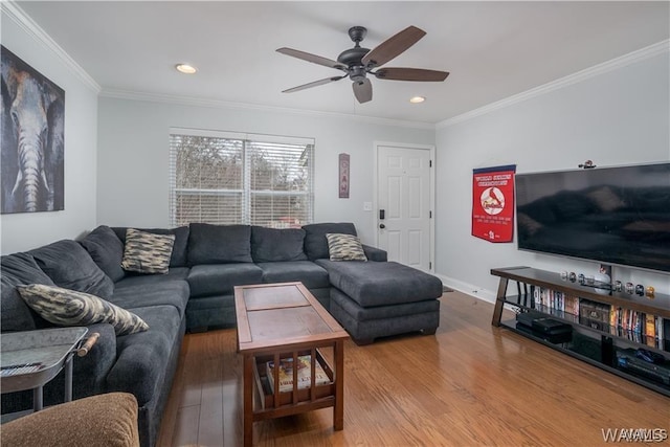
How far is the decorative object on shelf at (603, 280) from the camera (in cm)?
266.2
